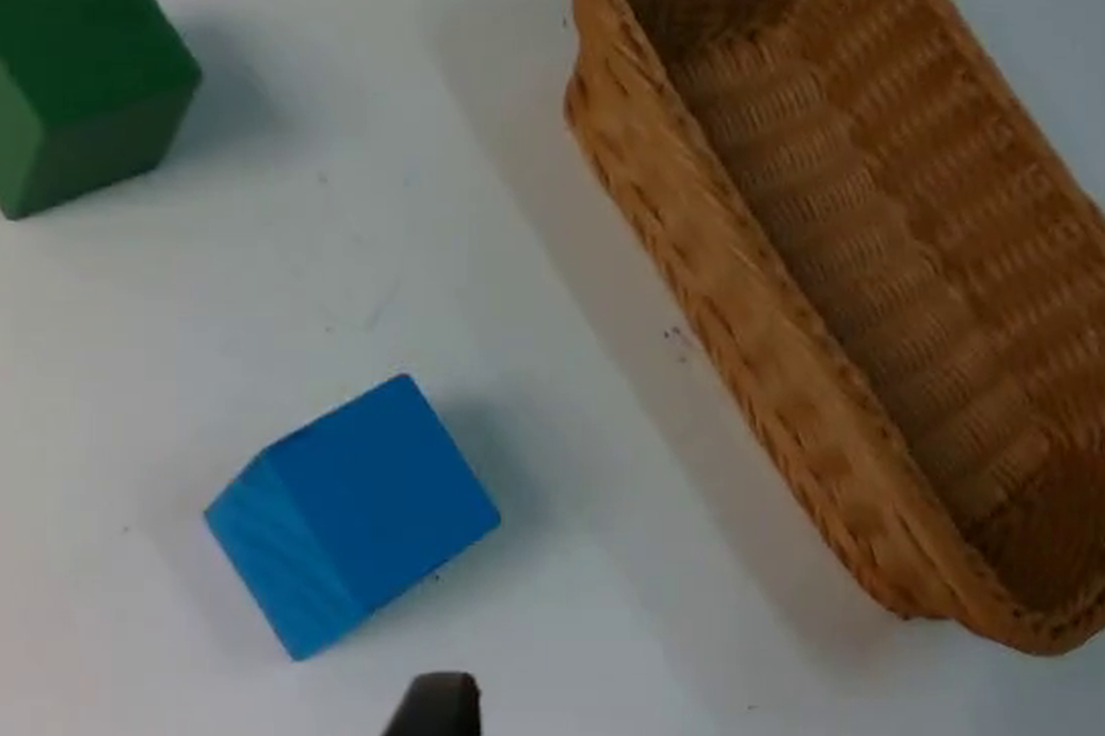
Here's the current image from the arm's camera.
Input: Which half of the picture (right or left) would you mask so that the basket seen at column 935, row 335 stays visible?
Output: left
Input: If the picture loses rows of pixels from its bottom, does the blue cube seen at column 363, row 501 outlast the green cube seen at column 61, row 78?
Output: no
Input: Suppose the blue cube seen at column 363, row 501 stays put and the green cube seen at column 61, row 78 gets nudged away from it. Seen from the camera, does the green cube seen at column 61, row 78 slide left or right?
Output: left
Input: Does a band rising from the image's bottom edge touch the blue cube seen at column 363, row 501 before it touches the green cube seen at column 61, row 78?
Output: yes
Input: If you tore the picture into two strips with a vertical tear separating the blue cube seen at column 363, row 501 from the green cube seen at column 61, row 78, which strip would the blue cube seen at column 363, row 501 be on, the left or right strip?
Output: right
